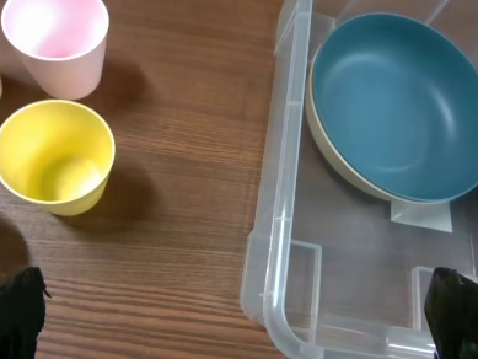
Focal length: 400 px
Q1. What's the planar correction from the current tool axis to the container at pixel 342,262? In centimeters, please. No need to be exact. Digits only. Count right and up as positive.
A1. 10, -19

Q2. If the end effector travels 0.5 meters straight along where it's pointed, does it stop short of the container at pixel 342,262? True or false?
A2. False

